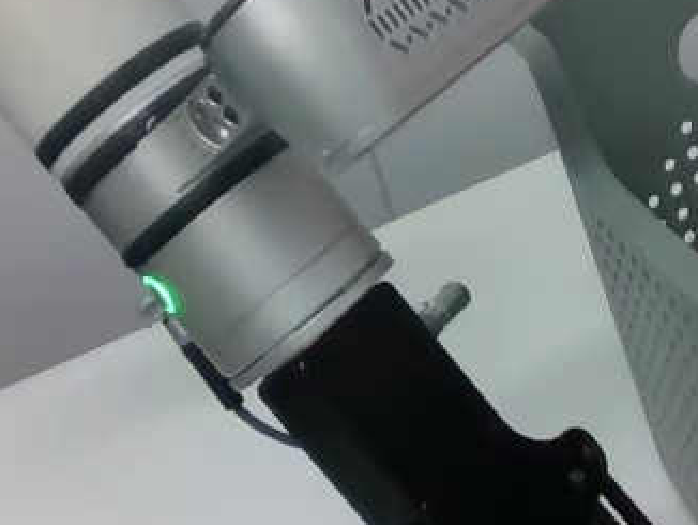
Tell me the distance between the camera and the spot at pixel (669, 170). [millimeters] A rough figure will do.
457 mm.

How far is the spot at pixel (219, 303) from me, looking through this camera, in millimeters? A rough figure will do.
320 mm.

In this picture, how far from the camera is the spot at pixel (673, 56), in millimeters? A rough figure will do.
442 mm.

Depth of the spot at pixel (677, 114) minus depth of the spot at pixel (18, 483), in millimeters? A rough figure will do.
-193 mm.

